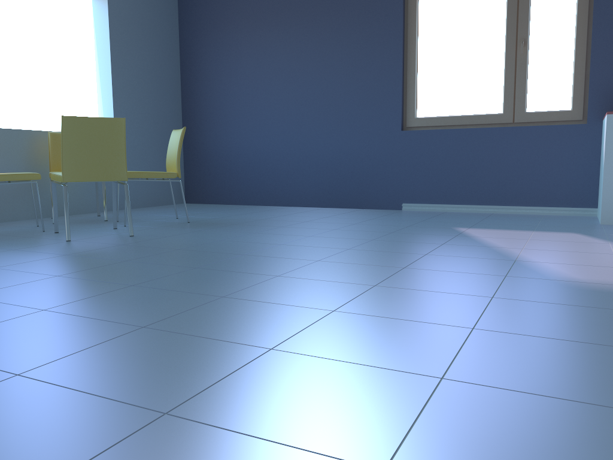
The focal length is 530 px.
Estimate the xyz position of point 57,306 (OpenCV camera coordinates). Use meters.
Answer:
(-0.75, 0.23, 1.60)

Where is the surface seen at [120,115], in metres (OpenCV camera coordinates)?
(-1.77, -1.09, 5.06)

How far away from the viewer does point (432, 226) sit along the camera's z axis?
3.59 m

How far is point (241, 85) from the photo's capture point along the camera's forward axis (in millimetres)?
5448

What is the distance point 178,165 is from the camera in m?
3.85

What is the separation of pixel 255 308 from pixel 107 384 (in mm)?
586

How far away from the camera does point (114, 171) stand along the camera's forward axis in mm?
3128

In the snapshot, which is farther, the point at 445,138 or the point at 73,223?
the point at 445,138

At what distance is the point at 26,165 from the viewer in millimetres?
4216

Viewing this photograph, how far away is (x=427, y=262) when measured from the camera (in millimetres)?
2276

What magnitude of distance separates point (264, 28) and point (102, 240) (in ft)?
10.2

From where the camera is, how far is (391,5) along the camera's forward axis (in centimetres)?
466

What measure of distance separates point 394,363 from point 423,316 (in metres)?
0.37

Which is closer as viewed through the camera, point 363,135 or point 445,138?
point 445,138

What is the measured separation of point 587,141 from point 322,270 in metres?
3.01

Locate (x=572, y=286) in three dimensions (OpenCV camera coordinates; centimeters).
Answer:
(90, 19, 180)

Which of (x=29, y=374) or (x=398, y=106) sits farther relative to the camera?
(x=398, y=106)

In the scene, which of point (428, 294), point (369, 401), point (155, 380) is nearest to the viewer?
point (369, 401)

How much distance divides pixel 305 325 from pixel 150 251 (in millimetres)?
1446

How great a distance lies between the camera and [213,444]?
2.63ft

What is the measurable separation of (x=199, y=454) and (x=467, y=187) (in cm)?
413

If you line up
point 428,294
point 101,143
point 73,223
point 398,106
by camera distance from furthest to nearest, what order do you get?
point 398,106 → point 73,223 → point 101,143 → point 428,294

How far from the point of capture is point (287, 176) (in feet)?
17.5
